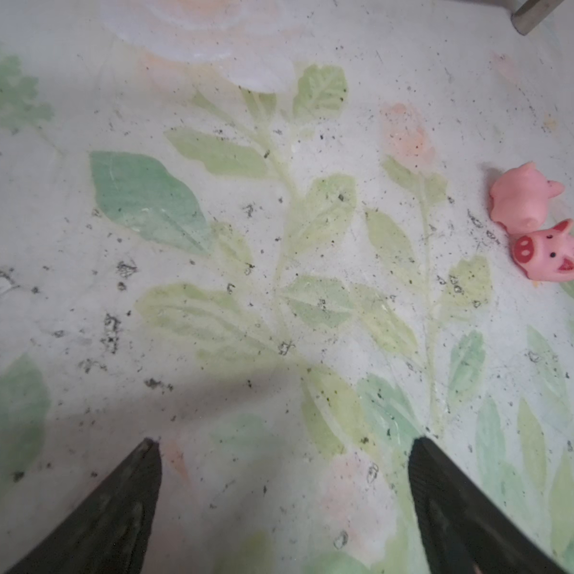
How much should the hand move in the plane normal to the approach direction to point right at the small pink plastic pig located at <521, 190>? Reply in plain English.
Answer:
The gripper should go 15.2 centimetres to the right and 4.2 centimetres up.
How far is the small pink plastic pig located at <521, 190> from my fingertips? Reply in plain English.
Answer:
Close to 21.3 centimetres.
